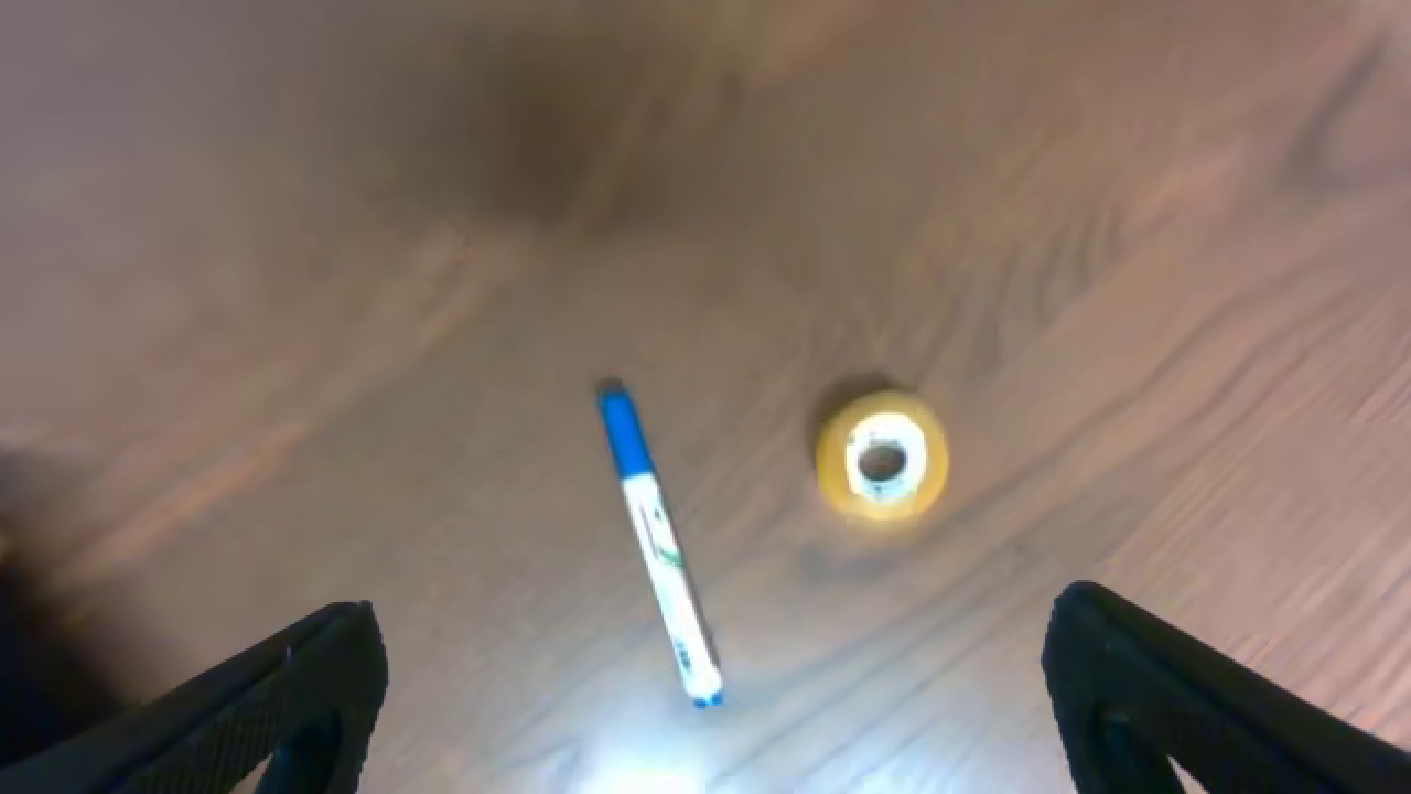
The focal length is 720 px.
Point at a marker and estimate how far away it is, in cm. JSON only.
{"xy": [697, 664], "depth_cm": 30.9}
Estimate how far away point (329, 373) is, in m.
0.322
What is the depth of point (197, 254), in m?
0.325
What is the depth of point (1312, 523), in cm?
33.1
